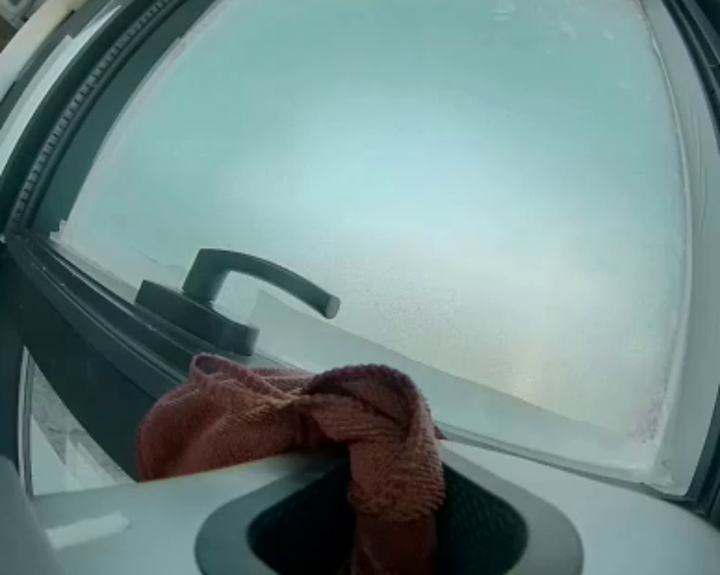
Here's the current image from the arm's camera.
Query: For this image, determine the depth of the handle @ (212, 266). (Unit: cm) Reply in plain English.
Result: Close to 19.7 cm.
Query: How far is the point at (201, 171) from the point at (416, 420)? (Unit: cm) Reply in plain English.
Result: Around 31.6 cm.
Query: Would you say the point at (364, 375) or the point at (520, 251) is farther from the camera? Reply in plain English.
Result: The point at (520, 251) is deeper.
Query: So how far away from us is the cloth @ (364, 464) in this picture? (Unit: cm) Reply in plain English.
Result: The camera is 7.3 cm from the cloth @ (364, 464).
